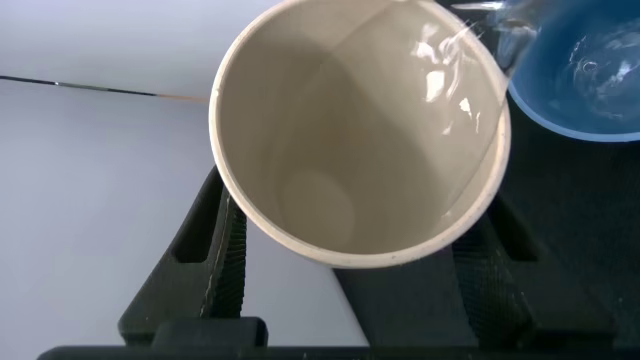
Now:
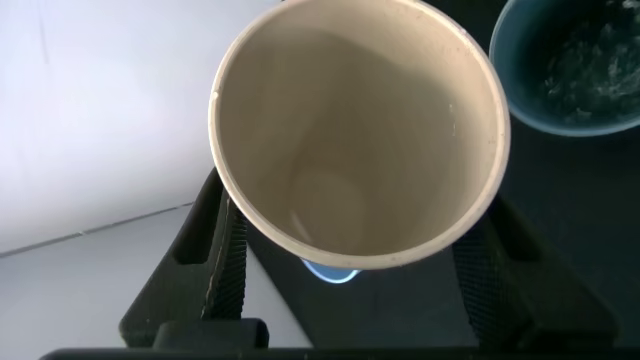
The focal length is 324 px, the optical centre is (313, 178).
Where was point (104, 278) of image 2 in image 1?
[76, 149]
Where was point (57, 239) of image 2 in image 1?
[15, 78]
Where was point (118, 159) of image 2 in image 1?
out of view
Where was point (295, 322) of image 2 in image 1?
[332, 276]
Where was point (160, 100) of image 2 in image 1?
out of view
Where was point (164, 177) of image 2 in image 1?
[196, 34]
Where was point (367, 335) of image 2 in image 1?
hidden
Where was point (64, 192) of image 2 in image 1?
out of view
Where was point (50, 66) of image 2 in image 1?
out of view
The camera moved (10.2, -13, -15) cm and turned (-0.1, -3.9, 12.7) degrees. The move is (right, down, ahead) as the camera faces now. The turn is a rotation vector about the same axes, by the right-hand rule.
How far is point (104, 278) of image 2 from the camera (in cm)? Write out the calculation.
Same point in image 1: (76, 149)
Lens distortion: small
Corrected for the turn = (76, 149) rotated by (0.1, 3.9, -12.7) degrees = (108, 198)
Shift in y = 198 - 278 = -80 px
Pixels from centre = 198 - 178 = 20 px
Depth = (focal length * move down - pixels from centre * move ahead) / shift = (324 * (-13) - 20 * (-15)) / (-80) = (-4212 - (-300)) / (-80) = -3912 / (-80) = 48.9 cm
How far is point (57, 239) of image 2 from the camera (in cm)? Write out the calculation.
Same point in image 1: (15, 78)
Lens distortion: small
Corrected for the turn = (15, 78) rotated by (0.1, 3.9, -12.7) degrees = (40, 145)
Shift in y = 145 - 239 = -94 px
Pixels from centre = 145 - 178 = -33 px
Depth = (focal length * move down - pixels from centre * move ahead) / shift = (324 * (-13) - (-33) * (-15)) / (-94) = (-4212 - 495) / (-94) = -4707 / (-94) = 50.1 cm
